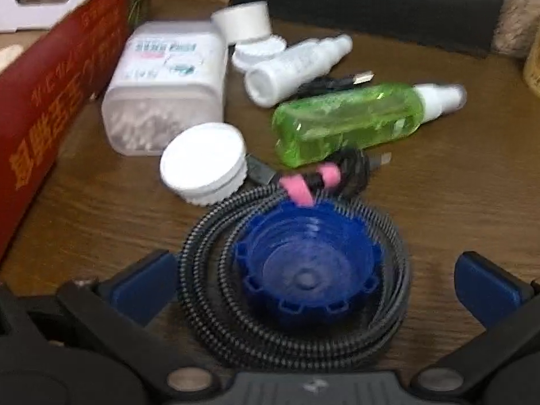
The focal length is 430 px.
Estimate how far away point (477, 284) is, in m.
0.114
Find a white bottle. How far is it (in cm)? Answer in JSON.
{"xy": [279, 77], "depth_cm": 26.2}
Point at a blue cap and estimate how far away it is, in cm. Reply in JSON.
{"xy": [308, 263], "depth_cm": 16.0}
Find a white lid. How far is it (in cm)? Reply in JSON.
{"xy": [244, 22], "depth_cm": 30.9}
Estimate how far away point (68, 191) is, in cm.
19.3
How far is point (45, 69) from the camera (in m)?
0.177
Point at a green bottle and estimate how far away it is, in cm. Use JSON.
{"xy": [311, 128], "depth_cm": 21.4}
